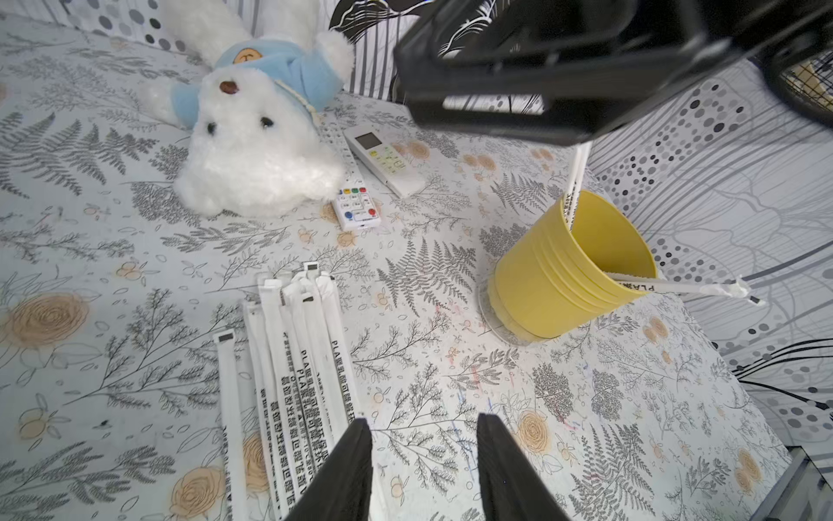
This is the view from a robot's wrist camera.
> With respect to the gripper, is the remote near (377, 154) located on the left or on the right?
left
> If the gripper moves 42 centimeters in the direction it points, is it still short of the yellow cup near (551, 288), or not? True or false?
false
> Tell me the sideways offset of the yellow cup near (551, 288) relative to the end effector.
12.3 centimeters right
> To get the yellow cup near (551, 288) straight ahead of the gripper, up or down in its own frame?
down
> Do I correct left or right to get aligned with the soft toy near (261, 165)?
left
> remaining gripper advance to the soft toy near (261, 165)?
approximately 20.3 centimeters
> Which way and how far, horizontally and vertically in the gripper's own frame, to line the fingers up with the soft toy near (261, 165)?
14.0 centimeters left / 4.3 centimeters up
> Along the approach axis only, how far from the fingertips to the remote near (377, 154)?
approximately 37.5 centimeters
